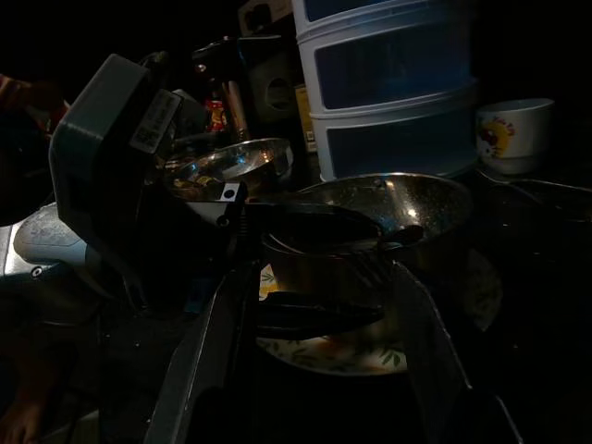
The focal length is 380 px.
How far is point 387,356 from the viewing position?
20.9 cm

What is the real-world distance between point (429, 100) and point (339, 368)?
0.337m

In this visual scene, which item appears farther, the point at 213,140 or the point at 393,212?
the point at 213,140

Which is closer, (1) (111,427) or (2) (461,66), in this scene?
(1) (111,427)

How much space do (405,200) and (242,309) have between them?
0.780 ft

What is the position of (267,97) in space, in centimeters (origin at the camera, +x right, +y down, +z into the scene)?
(-5.8, -22.3, 75.2)

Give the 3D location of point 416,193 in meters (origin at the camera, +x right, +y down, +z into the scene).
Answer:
(0.093, -0.012, 0.289)

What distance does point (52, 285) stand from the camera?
18.3 cm

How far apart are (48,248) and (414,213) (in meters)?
0.238

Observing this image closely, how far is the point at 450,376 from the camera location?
70 mm

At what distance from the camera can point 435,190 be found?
0.275m

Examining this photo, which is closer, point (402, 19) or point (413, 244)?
point (413, 244)

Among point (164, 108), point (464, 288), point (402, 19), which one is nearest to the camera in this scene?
point (164, 108)

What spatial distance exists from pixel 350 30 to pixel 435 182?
24.2cm

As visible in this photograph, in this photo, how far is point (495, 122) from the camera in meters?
0.451

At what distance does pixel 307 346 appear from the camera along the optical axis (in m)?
0.231

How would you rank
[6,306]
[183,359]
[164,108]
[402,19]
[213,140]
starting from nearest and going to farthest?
[183,359] → [164,108] → [6,306] → [402,19] → [213,140]

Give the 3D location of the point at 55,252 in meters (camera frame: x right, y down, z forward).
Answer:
(-0.119, 0.022, 0.183)

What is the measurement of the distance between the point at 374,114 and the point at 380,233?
0.265 m

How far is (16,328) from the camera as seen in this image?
196 millimetres

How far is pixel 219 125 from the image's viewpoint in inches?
31.31

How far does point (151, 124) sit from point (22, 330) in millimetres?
150

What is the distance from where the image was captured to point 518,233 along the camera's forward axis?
33.2cm
